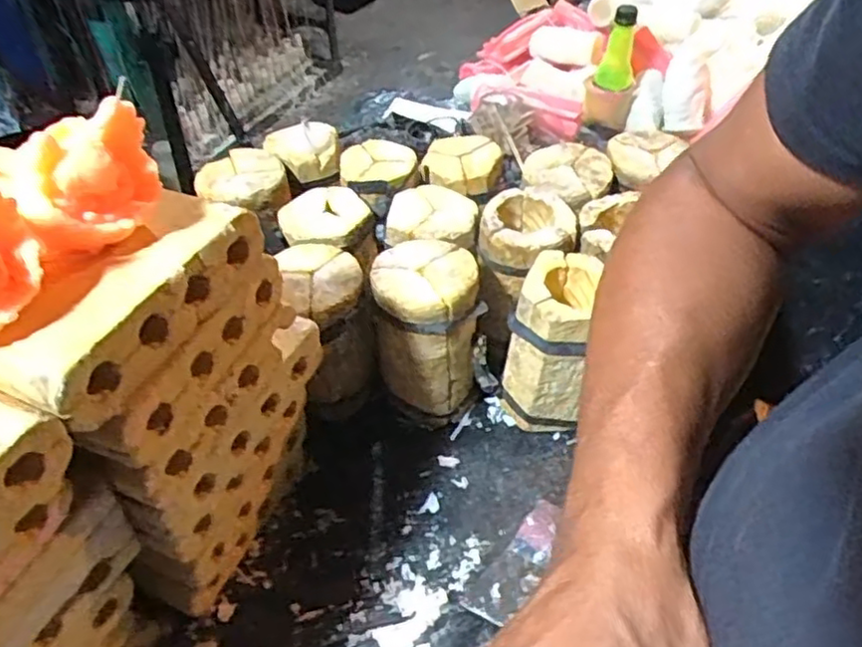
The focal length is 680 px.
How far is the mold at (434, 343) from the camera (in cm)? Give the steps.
Edge pixels: (419, 239), (442, 425)
Real span ≈ 17.6 cm
Span in the image = √((442 - 419)² + (425 - 239)²) = 187 px
Distance = focal length · real span / span in the image = 680 · 17.6 / 187 = 64.0 cm
